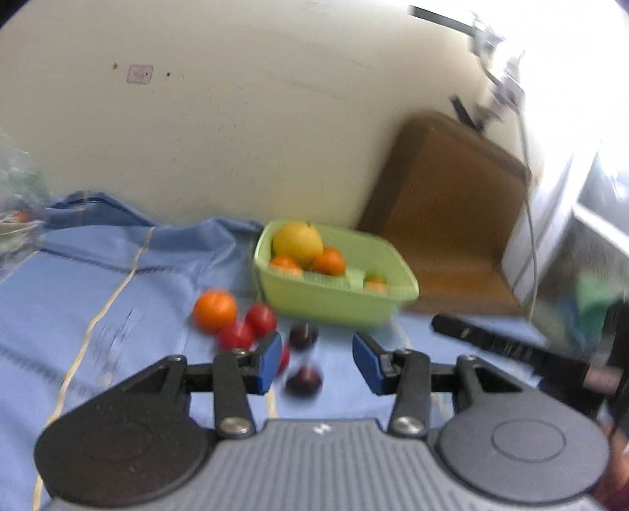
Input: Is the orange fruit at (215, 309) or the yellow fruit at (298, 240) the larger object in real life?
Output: the yellow fruit
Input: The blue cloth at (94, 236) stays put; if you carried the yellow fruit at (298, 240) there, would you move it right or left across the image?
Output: left
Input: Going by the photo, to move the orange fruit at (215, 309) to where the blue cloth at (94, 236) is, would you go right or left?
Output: left
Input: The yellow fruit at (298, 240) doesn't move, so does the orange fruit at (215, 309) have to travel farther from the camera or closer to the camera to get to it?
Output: farther
